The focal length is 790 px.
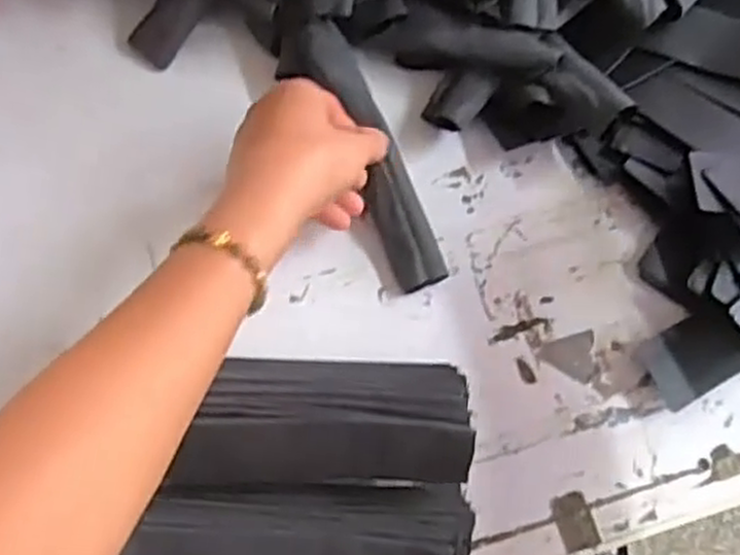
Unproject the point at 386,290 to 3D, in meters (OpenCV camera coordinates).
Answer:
(0.011, 0.009, 0.512)

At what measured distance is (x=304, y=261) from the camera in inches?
20.47

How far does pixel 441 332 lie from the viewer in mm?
503

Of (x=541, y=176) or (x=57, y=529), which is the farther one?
(x=541, y=176)

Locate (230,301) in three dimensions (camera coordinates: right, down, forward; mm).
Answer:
(-64, 11, 362)

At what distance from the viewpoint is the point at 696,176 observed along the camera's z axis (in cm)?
50.6

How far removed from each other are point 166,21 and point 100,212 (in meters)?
0.140

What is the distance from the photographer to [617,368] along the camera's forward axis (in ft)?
1.651

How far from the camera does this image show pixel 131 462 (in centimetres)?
31.8

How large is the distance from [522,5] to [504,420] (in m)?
0.268

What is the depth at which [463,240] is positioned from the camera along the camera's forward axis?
0.524m

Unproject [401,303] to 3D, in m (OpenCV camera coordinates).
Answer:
(0.020, 0.016, 0.509)

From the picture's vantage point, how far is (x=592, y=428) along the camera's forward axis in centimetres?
49.2

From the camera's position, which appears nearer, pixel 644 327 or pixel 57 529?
pixel 57 529

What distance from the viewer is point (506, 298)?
51.4cm

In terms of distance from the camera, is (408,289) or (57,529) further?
(408,289)

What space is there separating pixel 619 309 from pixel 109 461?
33.8 centimetres

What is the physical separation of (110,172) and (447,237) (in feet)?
0.746

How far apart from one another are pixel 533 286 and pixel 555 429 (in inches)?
3.61

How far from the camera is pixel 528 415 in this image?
1.625ft

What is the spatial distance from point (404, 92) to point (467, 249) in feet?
0.386
